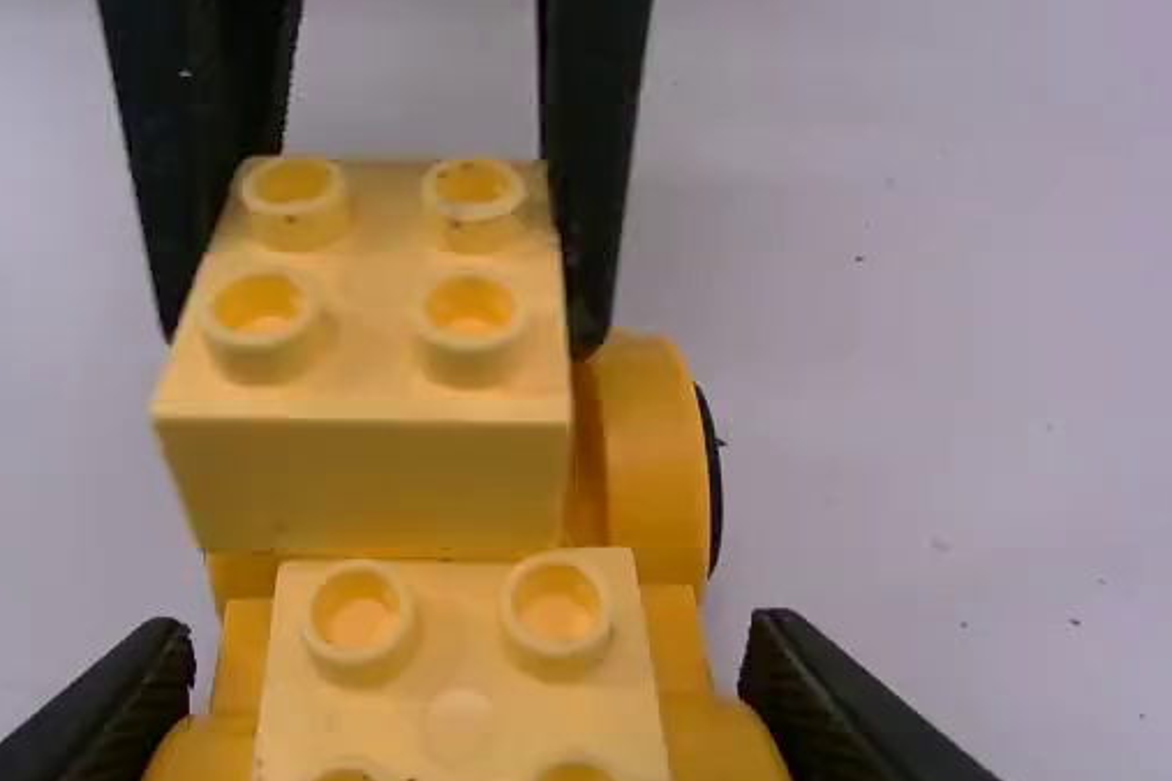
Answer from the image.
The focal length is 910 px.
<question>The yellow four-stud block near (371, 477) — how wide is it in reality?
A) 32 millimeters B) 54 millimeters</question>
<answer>A)</answer>
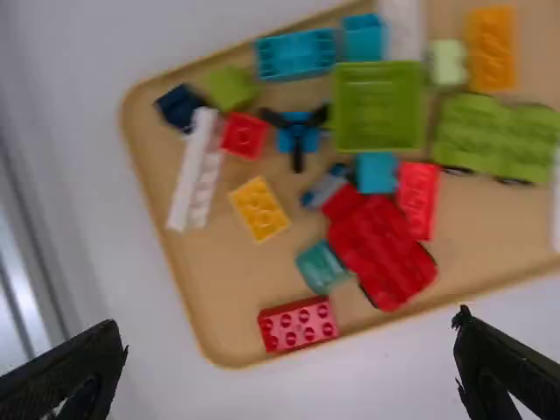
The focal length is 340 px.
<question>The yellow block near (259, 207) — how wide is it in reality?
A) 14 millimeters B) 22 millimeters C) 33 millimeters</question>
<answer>C)</answer>
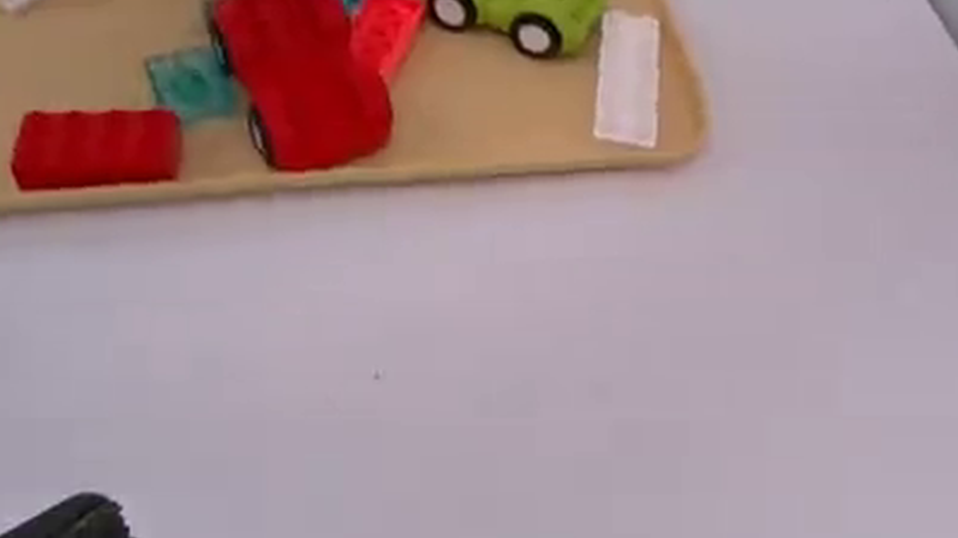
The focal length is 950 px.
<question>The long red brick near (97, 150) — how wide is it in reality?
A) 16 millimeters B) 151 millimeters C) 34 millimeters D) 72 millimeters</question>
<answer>C)</answer>
